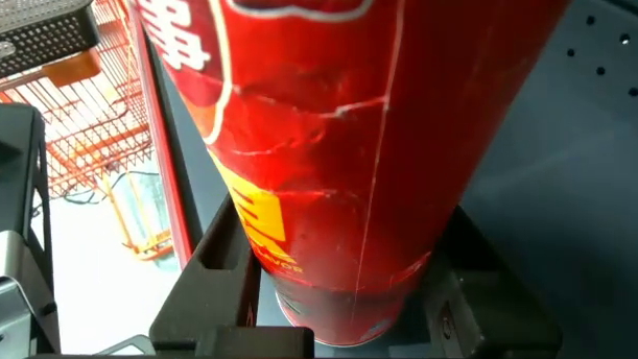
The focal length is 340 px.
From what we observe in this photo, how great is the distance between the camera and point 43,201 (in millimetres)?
382

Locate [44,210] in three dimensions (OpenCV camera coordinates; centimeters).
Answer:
(-30.7, 3.4, 37.8)

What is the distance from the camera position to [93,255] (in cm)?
117.2

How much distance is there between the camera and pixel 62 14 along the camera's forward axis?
51.0 cm

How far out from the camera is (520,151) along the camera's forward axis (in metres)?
0.242

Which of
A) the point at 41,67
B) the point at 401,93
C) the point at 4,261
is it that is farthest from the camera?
the point at 41,67

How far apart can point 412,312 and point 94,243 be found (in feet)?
4.347

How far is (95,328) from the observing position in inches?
40.76

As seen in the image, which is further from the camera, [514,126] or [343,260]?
[514,126]

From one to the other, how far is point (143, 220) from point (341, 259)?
128.1 cm

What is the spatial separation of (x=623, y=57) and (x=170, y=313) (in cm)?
29.4

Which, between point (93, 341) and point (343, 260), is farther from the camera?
point (93, 341)

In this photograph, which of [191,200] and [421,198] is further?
[191,200]

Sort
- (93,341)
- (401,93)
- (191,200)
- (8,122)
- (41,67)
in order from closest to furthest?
(401,93) → (191,200) → (8,122) → (41,67) → (93,341)

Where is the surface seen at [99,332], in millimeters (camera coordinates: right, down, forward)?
(-663, 463, 1028)

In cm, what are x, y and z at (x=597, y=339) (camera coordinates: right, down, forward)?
(14.0, 8.0, 17.6)

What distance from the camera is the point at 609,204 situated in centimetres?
21.7

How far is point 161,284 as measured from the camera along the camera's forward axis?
108.3 cm

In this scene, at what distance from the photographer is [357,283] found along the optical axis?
8.3cm

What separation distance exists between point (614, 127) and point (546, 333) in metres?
0.244

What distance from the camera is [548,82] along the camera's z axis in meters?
0.274

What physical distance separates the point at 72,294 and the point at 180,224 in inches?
46.73

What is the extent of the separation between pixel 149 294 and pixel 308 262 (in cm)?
117.5
